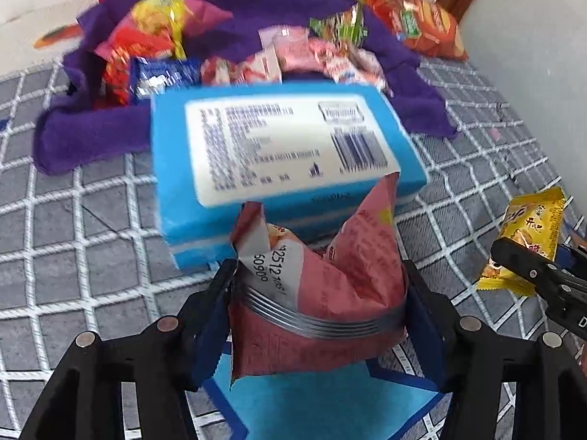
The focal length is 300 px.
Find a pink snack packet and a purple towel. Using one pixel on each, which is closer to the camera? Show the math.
Pink snack packet: at (346, 288), depth ≈ 8.6 cm
Purple towel: at (73, 135), depth ≈ 14.5 cm
Compare the depths: 8.6 < 14.5
Answer: pink snack packet
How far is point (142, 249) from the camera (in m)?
0.15
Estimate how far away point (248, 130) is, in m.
0.15
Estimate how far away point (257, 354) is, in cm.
9.0
